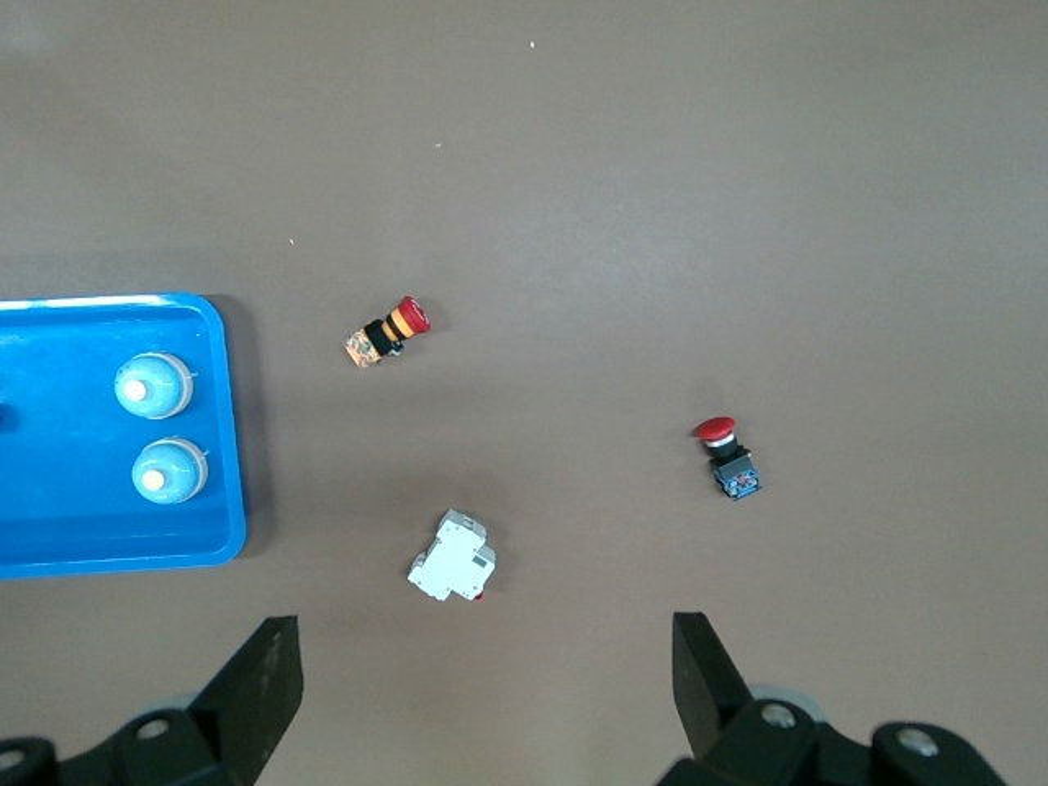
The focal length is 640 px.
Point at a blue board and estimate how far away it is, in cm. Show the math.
Position in the image: (74, 516)
Endpoints: (110, 296), (124, 571)
Span in the image = √((124 - 110)² + (571 - 296)²) = 275 px
Actual span ≈ 26.1 cm
Distance = focal length · actual span / span in the image = 640 · 26.1 / 275 = 60.7 cm
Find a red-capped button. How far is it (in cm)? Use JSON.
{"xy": [714, 429], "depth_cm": 62.3}
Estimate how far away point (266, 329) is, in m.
0.616
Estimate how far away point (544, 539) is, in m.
0.657
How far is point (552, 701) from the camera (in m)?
0.682
